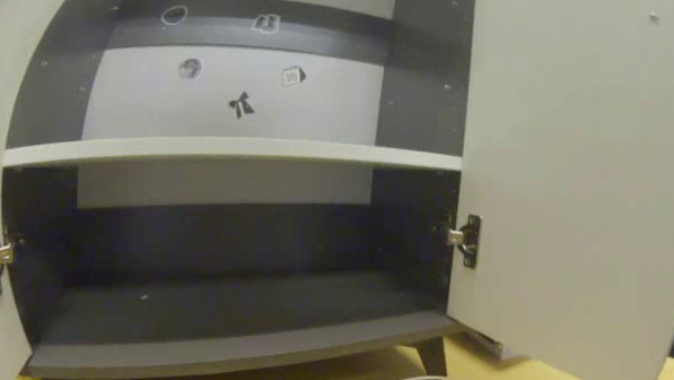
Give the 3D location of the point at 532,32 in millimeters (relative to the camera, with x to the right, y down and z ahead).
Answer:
(190, -203, 312)

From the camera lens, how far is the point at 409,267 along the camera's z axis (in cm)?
48.6

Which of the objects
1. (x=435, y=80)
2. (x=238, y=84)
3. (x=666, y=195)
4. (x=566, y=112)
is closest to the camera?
(x=666, y=195)

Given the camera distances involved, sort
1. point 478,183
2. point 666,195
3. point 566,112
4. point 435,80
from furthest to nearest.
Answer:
point 435,80, point 478,183, point 566,112, point 666,195

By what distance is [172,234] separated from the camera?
0.515 meters

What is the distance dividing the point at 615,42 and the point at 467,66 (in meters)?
0.208

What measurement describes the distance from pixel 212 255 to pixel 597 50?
57.2 cm

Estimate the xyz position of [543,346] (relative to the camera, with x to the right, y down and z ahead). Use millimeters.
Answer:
(183, 158, 257)

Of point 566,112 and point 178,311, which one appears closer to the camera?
point 566,112

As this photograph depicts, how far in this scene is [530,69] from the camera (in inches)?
12.36

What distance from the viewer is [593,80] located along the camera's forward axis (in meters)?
0.242

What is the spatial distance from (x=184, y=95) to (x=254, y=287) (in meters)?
0.351

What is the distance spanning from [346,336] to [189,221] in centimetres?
32.9

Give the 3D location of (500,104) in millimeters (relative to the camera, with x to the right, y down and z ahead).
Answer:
(168, -111, 351)

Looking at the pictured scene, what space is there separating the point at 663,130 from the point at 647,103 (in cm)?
2.9

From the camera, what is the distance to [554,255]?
0.268m

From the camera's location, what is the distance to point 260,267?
56.1cm

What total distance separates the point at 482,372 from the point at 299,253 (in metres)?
0.360

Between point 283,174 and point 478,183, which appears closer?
point 478,183

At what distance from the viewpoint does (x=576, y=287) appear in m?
0.240

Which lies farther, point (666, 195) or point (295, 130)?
point (295, 130)

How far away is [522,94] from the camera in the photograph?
32.3cm

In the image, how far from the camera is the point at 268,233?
1.863 ft
